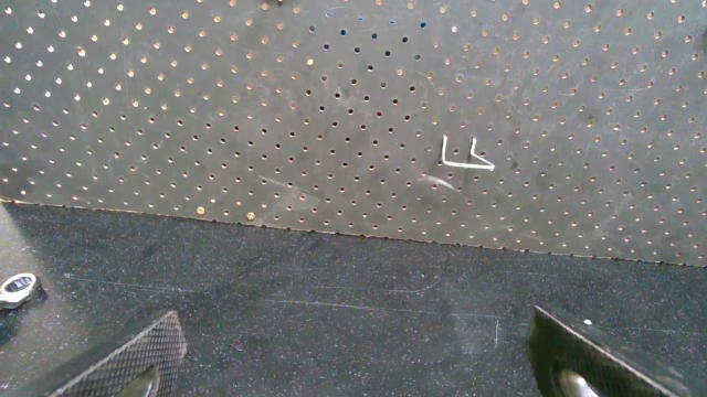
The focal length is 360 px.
If a printed copy of the photo were rotated by 180 degrees twice, where would the hook @ (489, 165) be, right or left?
right

After a horizontal flip of this frame, like a selfie preview, where would the hook @ (489, 165) appear: right or left?
left

